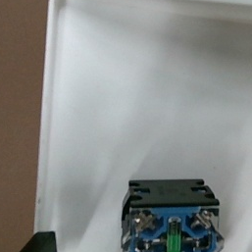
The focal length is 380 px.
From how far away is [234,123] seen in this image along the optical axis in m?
0.15

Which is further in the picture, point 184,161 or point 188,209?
point 184,161

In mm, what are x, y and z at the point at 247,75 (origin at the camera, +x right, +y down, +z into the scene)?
(50, -21, 150)

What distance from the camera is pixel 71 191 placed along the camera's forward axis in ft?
0.53

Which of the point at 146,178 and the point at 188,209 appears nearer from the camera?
the point at 188,209

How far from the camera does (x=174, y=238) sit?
0.455 ft

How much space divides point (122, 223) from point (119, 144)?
0.03 meters

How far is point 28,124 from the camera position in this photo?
36.9cm

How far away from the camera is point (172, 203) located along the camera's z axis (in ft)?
0.46

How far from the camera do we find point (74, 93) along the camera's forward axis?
151mm

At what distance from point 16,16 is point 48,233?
0.809ft

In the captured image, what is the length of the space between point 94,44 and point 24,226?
287 mm

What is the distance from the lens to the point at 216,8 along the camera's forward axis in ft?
0.38

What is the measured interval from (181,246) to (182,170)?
0.03 m

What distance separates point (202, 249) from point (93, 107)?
0.07 meters

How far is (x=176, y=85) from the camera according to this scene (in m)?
0.15

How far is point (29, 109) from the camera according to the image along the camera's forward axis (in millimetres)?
366

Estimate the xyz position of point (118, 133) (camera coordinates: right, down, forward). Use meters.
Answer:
(-0.003, 0.003, 0.156)

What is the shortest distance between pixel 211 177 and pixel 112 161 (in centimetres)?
4.3

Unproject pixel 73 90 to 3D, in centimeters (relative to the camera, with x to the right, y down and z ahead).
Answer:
(-2.0, -1.4, 15.1)
